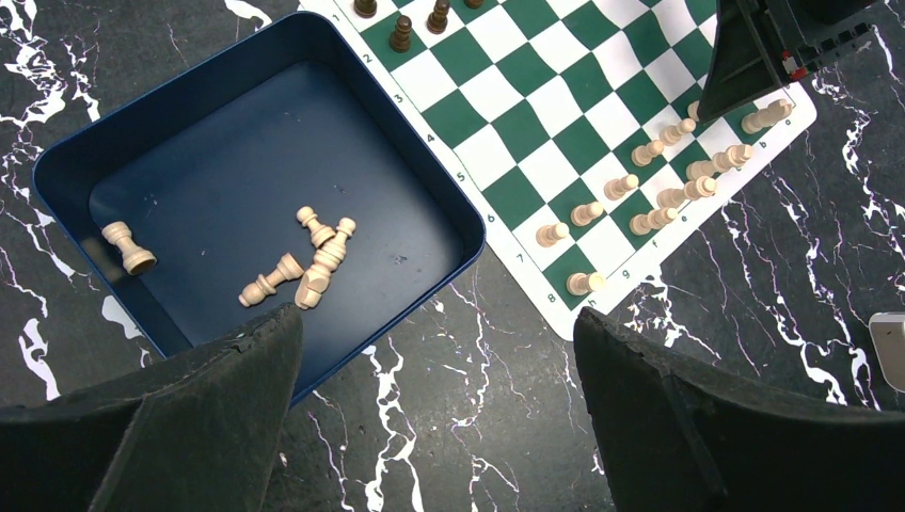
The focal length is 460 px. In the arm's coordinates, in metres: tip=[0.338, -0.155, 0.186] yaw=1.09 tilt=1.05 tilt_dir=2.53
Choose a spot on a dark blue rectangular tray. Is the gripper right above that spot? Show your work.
Dark blue rectangular tray: at (271, 133)
Going straight down, the gripper lands at: (383, 324)
Error right in the image ≈ -0.079 m
Error up in the image ≈ 0.127 m
Image right, in the arm's axes = (cos(yaw), sin(yaw)) = (cos(1.09), sin(1.09)) = (0.462, 0.887)
Image up, in the arm's axes = (-sin(yaw), cos(yaw)) = (-0.887, 0.462)
Move = error right * image right + error up * image up = -0.079 * (0.462, 0.887) + 0.127 * (-0.887, 0.462) = (-0.149, -0.011) m
Goal = tip + move = (0.338, -0.155) + (-0.149, -0.011) = (0.189, -0.166) m
Length of the move = sqrt((-0.149)^2 + (-0.011)^2) = 0.149 m
Lined up (within 0.02 m)? 0.149 >= 0.02, so no
